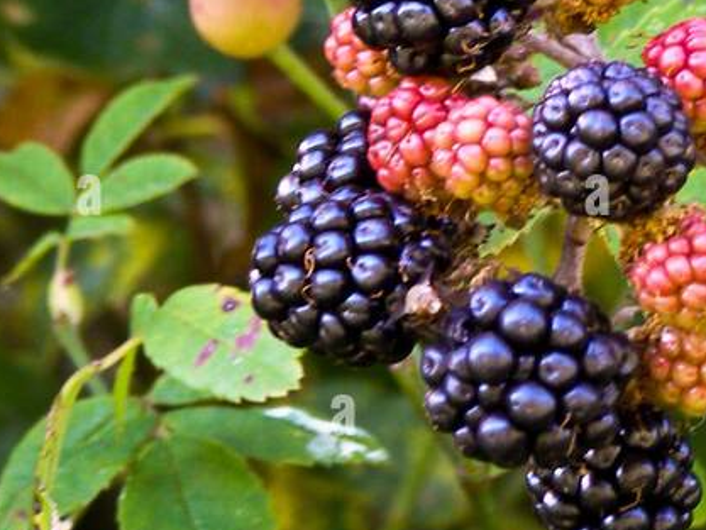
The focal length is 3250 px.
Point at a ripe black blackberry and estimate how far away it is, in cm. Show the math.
Position in the image: (525, 373)
Edges: (422, 380), (634, 366)
Size in the image = √((634 − 422)² + (380 − 366)²) = 212 px
Physical size ≈ 1.6 cm
Distance from the camera = focal length × physical size ÷ size in the image = 3250 × 1.6 ÷ 212 = 24.5 cm
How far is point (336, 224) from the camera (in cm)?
26.1
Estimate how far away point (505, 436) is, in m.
0.249
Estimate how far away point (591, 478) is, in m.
0.255
